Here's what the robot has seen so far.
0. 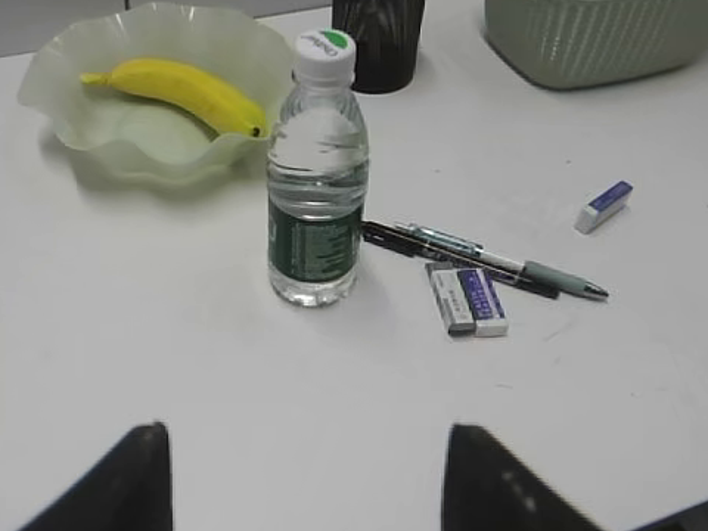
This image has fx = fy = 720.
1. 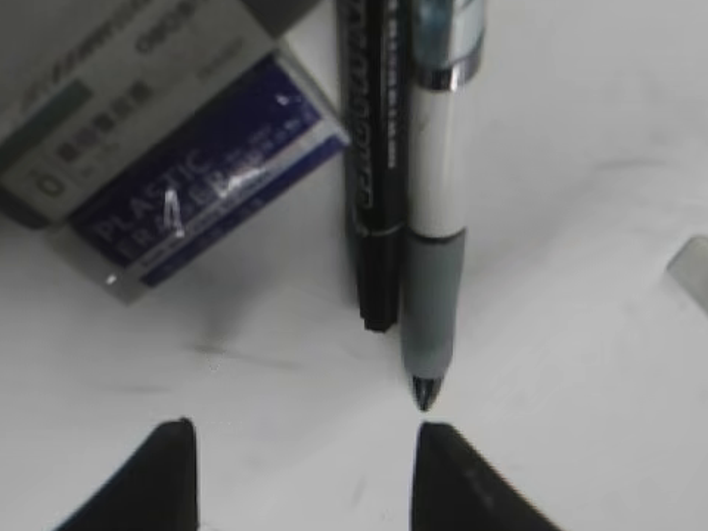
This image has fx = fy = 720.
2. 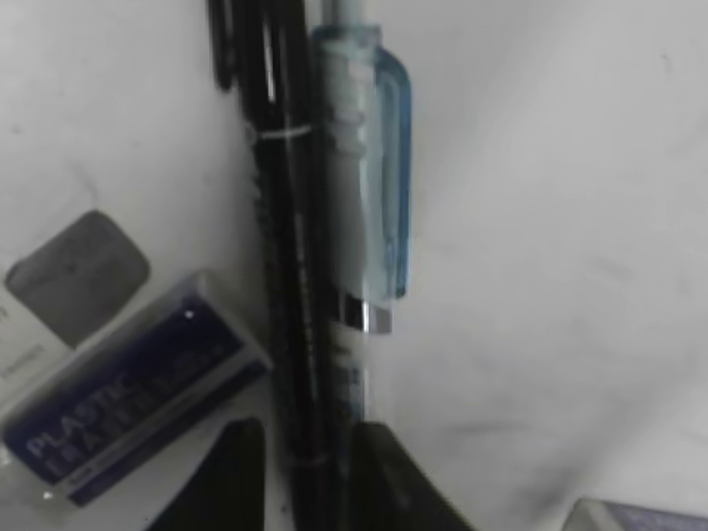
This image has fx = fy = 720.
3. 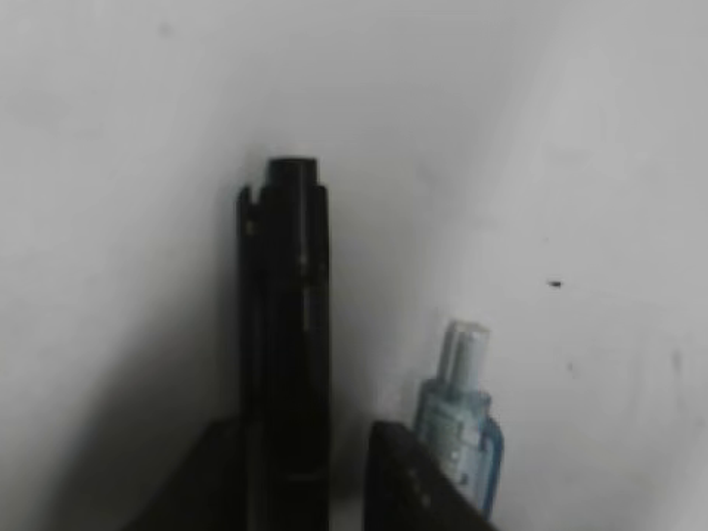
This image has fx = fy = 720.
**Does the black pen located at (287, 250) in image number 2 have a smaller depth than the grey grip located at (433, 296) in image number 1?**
yes

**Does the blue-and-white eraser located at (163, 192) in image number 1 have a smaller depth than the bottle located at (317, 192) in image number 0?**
yes

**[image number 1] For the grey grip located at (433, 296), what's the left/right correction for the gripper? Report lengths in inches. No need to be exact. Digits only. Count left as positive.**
-1

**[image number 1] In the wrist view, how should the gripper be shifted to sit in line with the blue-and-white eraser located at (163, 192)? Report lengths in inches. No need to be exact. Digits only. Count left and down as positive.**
1, -2

